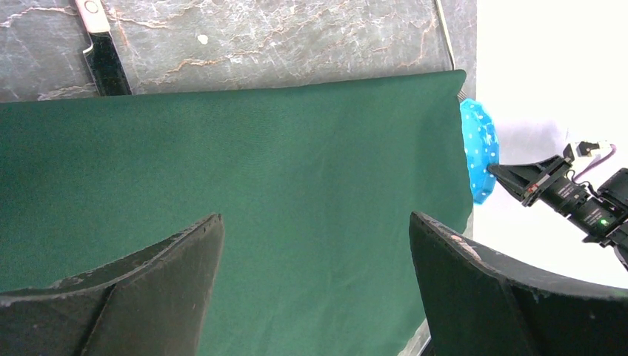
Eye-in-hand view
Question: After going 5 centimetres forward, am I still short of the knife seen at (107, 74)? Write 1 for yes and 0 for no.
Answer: 1

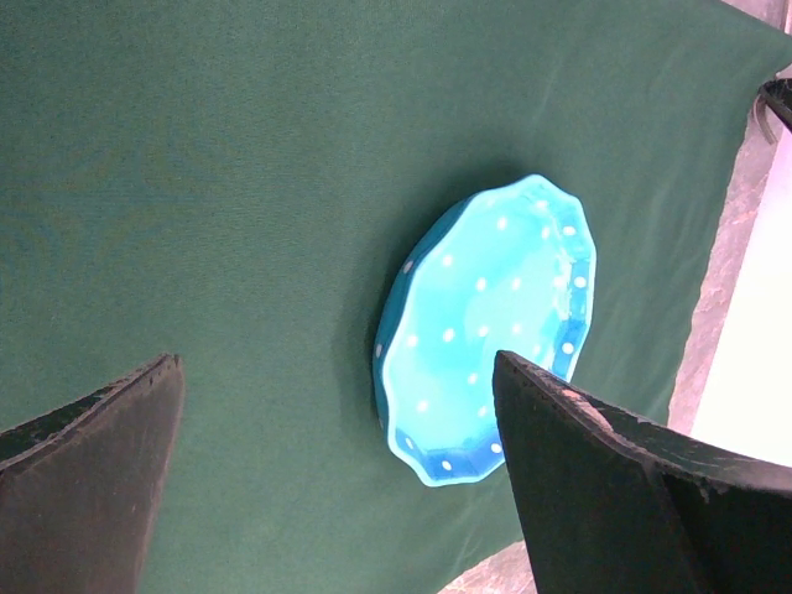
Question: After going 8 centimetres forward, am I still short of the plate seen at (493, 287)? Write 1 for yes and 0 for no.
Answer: 1

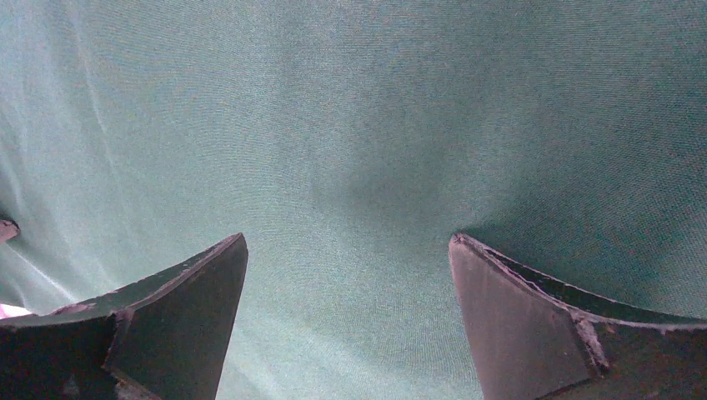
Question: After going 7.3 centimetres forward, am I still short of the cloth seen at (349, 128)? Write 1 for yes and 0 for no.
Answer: 0

